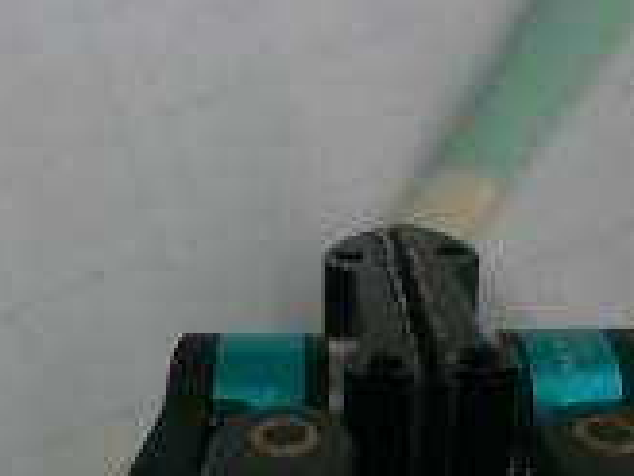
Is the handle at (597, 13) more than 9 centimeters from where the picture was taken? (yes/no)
Yes.

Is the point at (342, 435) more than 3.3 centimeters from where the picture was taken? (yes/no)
Yes.

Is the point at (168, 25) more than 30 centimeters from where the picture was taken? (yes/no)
No.

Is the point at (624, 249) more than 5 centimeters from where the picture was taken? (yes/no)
Yes.

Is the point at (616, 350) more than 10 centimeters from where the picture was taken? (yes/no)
No.

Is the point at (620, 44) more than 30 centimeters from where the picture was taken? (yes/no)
No.

